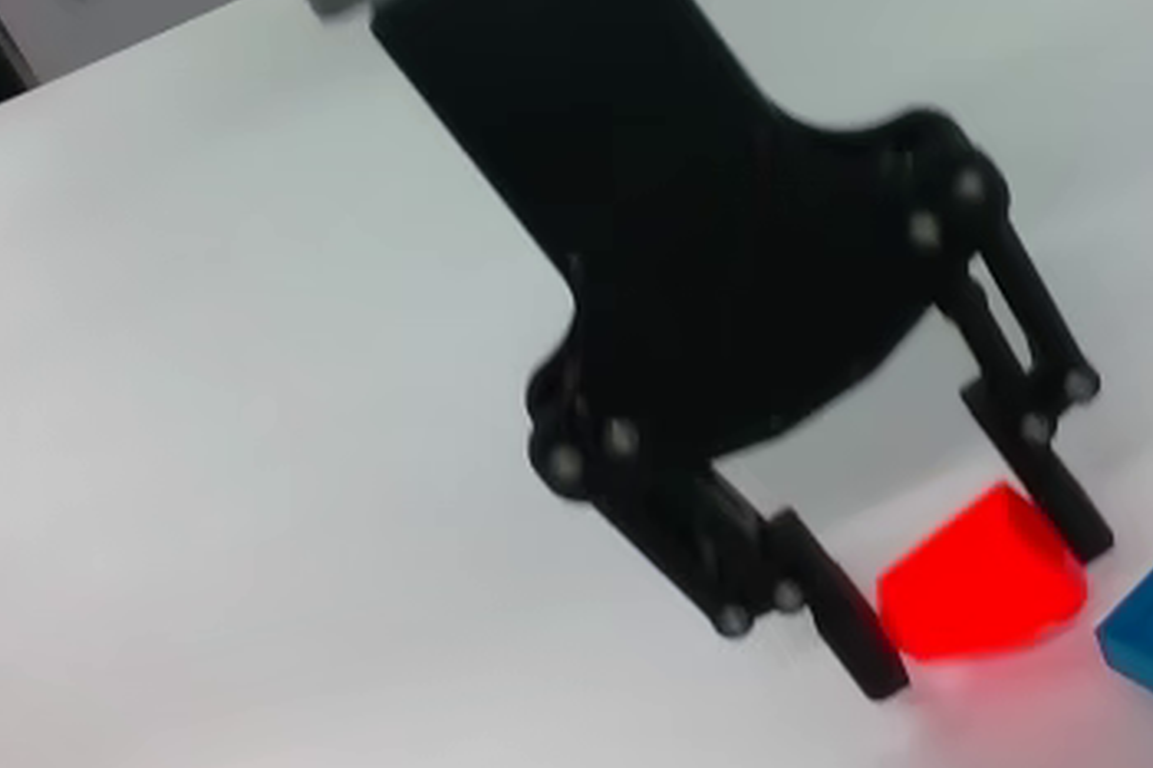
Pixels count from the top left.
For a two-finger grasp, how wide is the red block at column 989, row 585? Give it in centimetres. approximately 2.4 cm
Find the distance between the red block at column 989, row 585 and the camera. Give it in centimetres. approximately 35.1 cm
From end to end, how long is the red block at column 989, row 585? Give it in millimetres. approximately 35 mm
